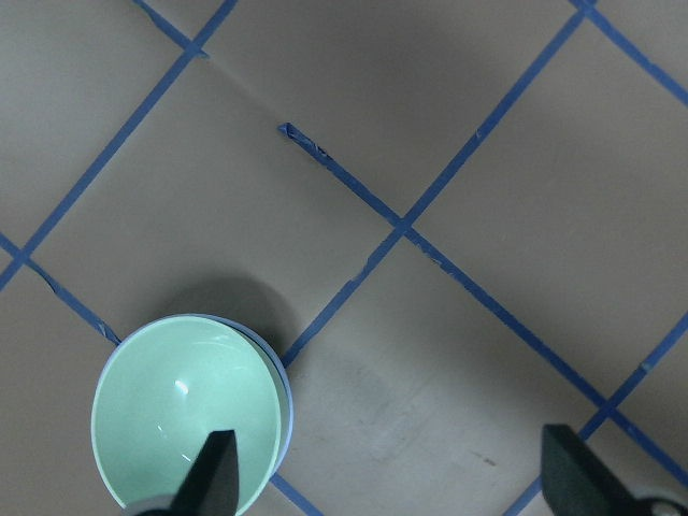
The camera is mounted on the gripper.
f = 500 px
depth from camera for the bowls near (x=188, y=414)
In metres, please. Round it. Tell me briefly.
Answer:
In camera coordinates, the bowls near (x=188, y=414) has a depth of 0.42 m.
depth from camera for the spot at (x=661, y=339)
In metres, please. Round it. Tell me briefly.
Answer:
In camera coordinates, the spot at (x=661, y=339) has a depth of 0.42 m.
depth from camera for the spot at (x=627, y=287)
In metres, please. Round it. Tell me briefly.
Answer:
In camera coordinates, the spot at (x=627, y=287) has a depth of 0.42 m.
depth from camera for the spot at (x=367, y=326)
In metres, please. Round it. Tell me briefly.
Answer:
In camera coordinates, the spot at (x=367, y=326) has a depth of 0.43 m.
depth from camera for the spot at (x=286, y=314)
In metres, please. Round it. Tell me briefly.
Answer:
In camera coordinates, the spot at (x=286, y=314) has a depth of 0.44 m.
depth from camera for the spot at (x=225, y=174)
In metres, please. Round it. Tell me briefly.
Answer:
In camera coordinates, the spot at (x=225, y=174) has a depth of 0.43 m.
